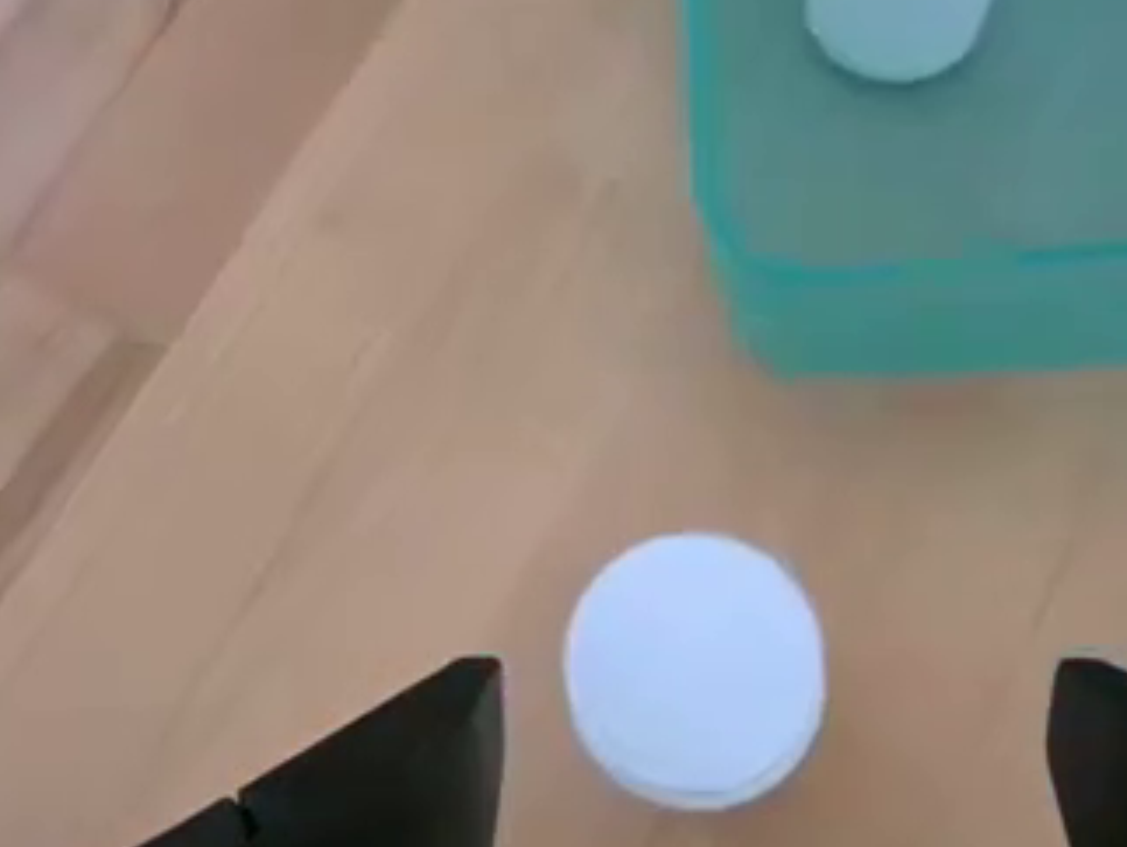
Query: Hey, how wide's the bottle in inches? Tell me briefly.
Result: A gripper closing on the bottle needs an opening of about 1.3 inches.
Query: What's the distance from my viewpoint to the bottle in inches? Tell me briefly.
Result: From the viewpoint of this photo, the bottle is 5.7 inches away.
